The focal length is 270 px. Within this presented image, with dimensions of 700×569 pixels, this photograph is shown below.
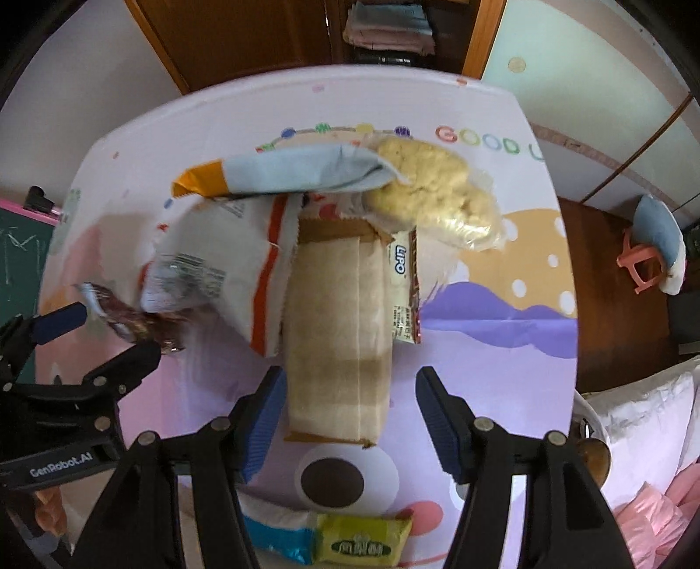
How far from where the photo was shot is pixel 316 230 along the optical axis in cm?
13.6

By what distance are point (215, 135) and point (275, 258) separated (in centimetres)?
18.7

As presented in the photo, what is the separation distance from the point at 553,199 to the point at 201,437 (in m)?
0.271

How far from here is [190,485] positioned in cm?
14.1

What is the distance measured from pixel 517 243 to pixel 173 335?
0.818 feet

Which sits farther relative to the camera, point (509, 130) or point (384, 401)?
point (509, 130)

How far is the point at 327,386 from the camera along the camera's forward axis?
0.441 feet

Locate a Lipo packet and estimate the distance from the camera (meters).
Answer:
(405,280), 0.147 meters

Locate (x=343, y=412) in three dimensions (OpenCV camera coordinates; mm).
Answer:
(-4, 59, 134)

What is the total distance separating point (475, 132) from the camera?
0.593ft

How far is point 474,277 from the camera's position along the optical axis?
15.8cm

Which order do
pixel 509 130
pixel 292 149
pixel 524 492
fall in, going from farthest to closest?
pixel 509 130
pixel 524 492
pixel 292 149

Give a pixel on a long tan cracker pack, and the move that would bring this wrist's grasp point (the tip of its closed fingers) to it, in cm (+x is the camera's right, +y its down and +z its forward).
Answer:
(337, 333), offset (-0.8, -2.0, 0.6)

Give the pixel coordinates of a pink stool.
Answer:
(643, 263)

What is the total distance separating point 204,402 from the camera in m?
0.153

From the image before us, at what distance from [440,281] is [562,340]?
105 millimetres

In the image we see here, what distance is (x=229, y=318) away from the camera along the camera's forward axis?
10.4 cm

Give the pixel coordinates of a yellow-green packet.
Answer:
(363, 543)

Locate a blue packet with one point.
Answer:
(276,536)

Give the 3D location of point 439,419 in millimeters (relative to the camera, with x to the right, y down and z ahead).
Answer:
(32, 42, 86)

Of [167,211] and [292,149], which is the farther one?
[167,211]

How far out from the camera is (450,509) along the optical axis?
13.0 cm
